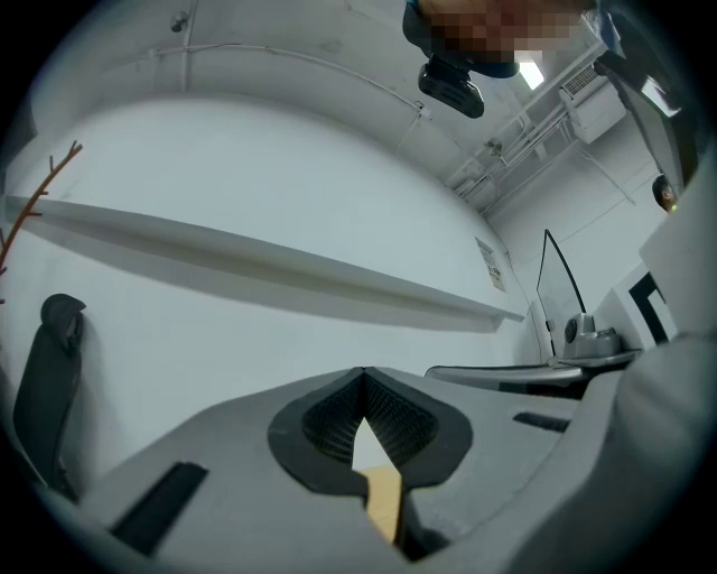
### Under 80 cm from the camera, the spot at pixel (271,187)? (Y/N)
Y

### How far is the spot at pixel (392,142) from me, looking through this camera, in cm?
145.5 cm

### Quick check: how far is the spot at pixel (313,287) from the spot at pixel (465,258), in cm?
107.9 cm

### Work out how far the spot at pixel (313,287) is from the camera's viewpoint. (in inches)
26.1 in

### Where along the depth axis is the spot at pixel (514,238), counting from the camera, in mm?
1747 mm

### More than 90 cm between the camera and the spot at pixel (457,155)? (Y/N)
Y

